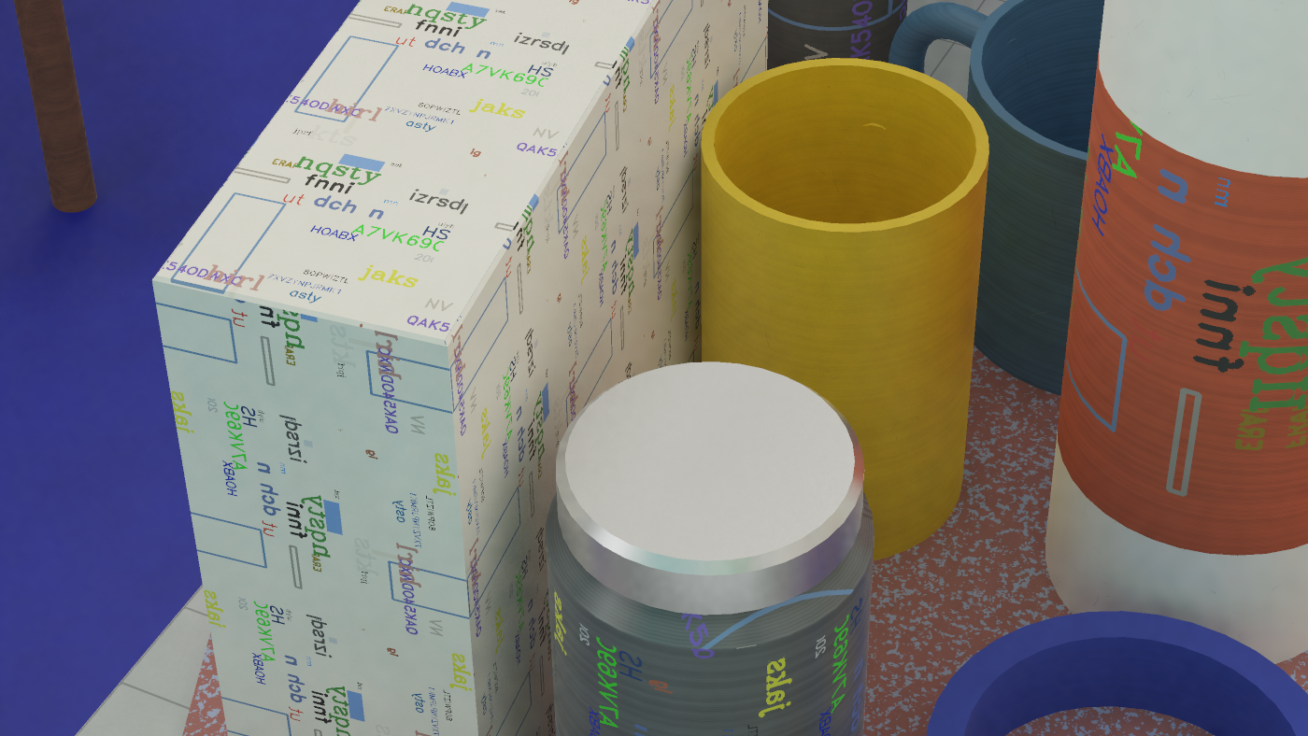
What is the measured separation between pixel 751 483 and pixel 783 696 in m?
0.04

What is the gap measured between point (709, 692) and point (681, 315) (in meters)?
0.15

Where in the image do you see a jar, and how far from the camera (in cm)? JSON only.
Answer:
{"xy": [709, 559], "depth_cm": 55.7}

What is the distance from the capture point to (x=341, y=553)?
58.9 cm

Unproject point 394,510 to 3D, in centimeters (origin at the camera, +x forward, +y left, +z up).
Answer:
(57.5, 5.2, -2.8)

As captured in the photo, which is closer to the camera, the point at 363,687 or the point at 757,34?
the point at 363,687

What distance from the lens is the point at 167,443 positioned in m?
1.65

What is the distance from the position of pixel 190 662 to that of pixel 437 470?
0.16 metres

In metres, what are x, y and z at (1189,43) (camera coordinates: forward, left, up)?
(0.582, -0.108, 0.066)

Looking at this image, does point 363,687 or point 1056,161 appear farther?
point 1056,161

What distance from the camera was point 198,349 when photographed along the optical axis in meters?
0.56

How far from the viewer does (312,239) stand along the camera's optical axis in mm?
563

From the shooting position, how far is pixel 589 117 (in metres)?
0.59

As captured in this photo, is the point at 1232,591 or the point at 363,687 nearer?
the point at 363,687

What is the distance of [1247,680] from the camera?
2.159 ft

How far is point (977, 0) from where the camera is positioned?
0.91 m

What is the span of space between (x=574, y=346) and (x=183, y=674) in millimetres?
147

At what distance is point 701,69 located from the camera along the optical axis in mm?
670
